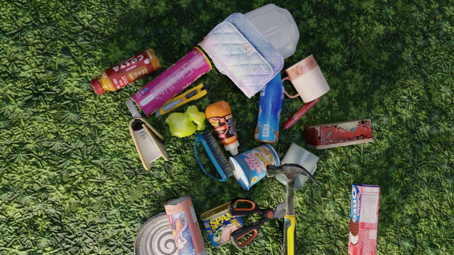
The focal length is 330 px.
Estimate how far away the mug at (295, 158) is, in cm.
87.7
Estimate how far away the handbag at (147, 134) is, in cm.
77.5
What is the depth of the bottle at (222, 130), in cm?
86.1
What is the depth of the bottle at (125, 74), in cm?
82.2
